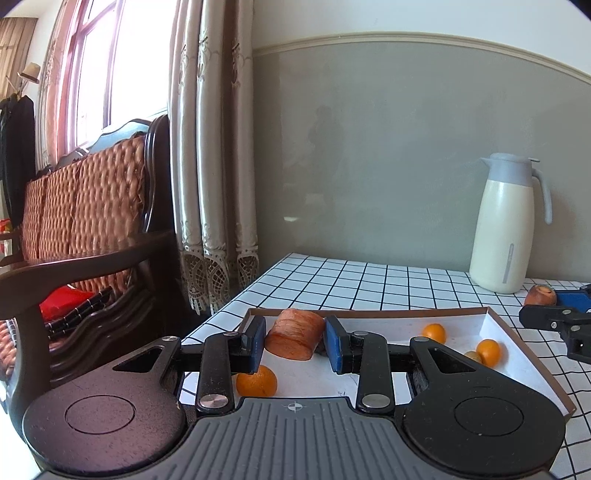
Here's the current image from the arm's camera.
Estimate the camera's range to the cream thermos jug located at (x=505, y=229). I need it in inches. about 16 inches
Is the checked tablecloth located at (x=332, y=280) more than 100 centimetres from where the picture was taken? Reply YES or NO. NO
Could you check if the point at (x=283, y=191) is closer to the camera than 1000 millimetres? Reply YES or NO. YES
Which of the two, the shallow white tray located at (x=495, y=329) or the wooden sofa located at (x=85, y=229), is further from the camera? the wooden sofa
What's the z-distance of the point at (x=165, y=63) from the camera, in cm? about 60 centimetres
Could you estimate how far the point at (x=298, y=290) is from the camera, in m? about 0.50 metres
